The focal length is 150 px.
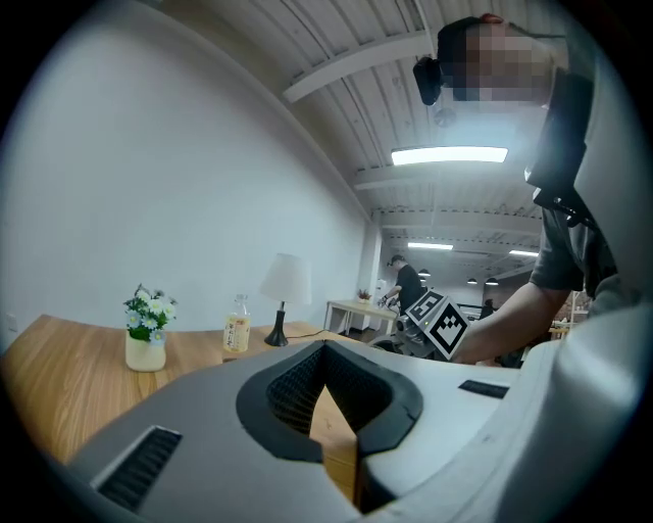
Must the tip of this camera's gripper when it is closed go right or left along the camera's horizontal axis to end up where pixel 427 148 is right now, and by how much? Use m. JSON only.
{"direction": "right", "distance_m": 0.870}

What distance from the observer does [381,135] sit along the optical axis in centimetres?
150.4

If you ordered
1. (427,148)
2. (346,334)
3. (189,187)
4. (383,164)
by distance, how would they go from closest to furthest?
(189,187) < (427,148) < (383,164) < (346,334)

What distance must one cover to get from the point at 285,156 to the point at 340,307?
189.4cm

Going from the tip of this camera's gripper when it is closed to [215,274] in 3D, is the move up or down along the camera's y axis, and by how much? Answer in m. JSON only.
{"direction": "down", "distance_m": 0.054}

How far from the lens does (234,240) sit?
102.3cm

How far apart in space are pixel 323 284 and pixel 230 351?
1.805 meters

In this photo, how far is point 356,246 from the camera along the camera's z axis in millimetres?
2875

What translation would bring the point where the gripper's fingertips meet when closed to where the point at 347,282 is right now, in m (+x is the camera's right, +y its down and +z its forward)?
(0.399, 0.364, 2.554)

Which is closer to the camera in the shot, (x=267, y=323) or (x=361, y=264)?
(x=267, y=323)

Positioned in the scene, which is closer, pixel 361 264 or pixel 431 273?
pixel 361 264

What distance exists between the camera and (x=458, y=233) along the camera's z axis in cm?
332.1

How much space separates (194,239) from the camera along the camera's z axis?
31.26 inches

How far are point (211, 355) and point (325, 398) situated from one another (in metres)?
0.347

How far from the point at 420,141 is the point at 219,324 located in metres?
2.746

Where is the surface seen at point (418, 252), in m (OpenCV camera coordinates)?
(3.229, -0.202, 4.775)

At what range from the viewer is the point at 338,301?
7.308 ft

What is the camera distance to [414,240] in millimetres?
4353

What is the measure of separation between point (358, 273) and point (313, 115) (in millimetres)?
2696

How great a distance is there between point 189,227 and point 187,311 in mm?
533

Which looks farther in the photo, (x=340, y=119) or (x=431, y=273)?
(x=431, y=273)

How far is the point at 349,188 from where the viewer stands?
2191mm

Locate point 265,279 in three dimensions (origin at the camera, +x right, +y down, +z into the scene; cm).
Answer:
(-20.7, 7.3, 52.4)

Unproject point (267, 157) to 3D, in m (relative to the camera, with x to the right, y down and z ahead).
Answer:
(-0.485, -0.869, 1.144)

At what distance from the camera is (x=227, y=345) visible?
0.271m

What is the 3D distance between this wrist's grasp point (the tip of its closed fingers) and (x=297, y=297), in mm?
399

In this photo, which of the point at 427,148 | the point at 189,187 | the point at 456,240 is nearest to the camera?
the point at 189,187
